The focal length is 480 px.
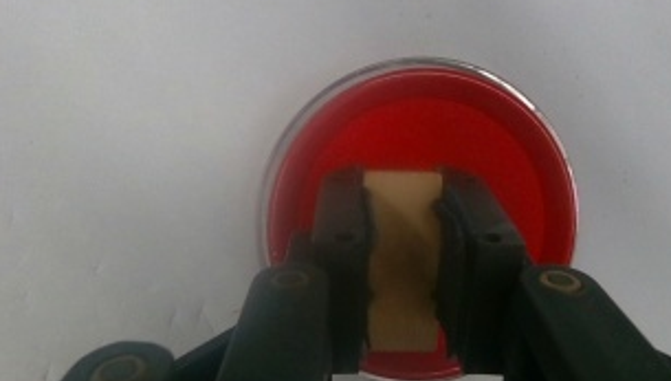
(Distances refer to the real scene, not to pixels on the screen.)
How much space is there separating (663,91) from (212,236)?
0.131 meters

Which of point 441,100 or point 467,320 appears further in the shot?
point 441,100

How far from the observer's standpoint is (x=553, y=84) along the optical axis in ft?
0.421

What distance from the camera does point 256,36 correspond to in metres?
0.121

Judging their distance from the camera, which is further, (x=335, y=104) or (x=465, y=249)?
(x=335, y=104)

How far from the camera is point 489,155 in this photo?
116 millimetres

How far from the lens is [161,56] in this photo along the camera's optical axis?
119mm

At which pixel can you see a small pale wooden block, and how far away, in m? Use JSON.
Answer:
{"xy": [403, 260], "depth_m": 0.095}

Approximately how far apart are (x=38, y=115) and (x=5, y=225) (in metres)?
0.028

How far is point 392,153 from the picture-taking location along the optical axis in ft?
0.347

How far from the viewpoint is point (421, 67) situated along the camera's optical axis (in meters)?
0.111

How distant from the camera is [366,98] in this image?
0.111 m

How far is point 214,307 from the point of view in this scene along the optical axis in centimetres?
12.7

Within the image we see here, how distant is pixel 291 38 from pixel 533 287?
84 millimetres

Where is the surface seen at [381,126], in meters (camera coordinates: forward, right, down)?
(0.114, 0.011, -0.015)

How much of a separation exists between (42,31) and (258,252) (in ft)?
0.242

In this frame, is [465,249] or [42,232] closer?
[465,249]

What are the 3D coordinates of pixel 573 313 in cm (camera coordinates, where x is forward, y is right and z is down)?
(6.4, 3.3, 1.7)
